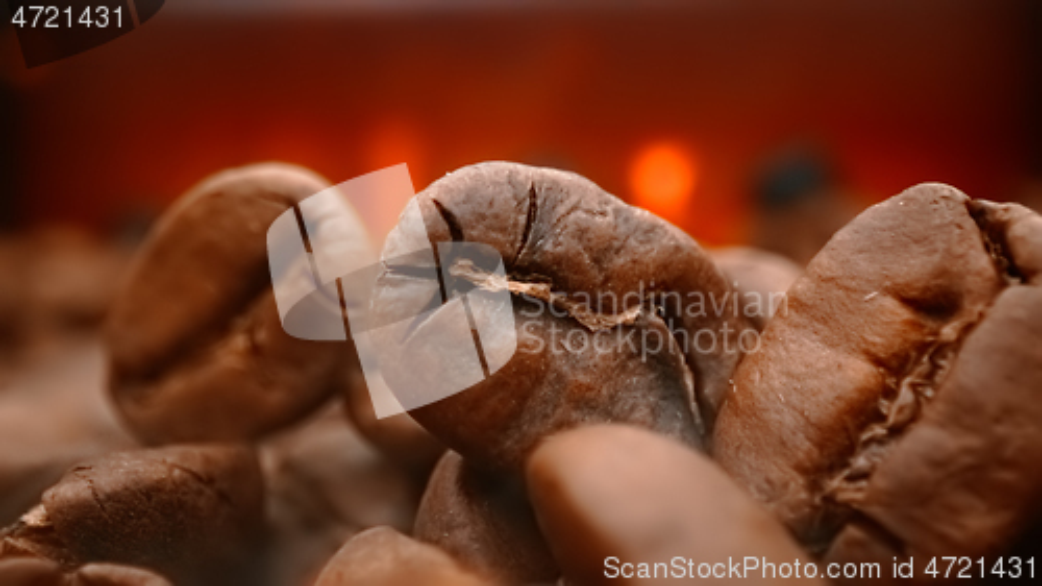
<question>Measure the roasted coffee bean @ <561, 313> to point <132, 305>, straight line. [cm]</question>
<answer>1.6</answer>
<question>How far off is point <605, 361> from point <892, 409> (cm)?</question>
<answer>0.7</answer>
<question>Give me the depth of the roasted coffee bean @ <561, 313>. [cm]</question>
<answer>2.4</answer>
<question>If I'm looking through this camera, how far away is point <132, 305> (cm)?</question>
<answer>3.1</answer>
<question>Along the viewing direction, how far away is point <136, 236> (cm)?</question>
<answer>3.1</answer>
